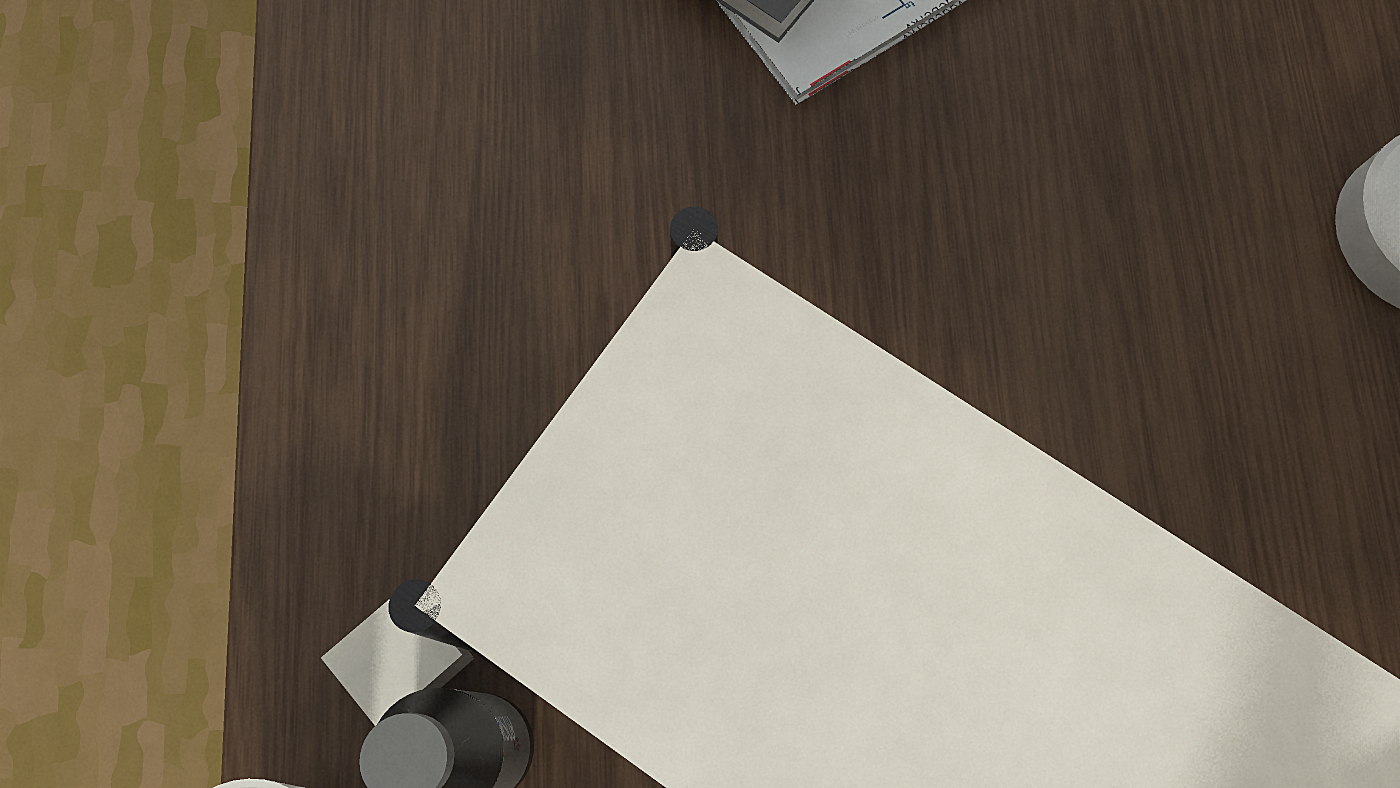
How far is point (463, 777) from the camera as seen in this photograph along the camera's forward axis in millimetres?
434

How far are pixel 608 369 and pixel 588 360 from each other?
18.0cm

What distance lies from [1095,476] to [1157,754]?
0.218 meters

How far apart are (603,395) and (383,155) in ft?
0.922

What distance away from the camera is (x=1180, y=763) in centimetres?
39.7

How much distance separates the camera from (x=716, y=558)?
1.359 feet

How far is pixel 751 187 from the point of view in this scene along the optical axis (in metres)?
0.636

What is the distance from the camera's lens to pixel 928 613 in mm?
410

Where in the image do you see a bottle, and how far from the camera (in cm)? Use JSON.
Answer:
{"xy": [448, 742], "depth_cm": 41.6}

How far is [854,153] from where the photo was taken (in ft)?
2.105

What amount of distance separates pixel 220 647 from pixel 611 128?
816mm

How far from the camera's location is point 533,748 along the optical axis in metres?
0.558

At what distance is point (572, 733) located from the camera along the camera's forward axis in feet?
1.843

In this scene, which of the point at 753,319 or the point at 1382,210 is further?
the point at 1382,210

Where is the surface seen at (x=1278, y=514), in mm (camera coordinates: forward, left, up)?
(591, -287, -60)

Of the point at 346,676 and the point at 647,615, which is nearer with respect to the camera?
the point at 647,615

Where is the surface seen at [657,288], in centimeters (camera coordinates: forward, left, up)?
(44.0, 1.6, 3.9)

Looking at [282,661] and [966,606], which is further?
[282,661]
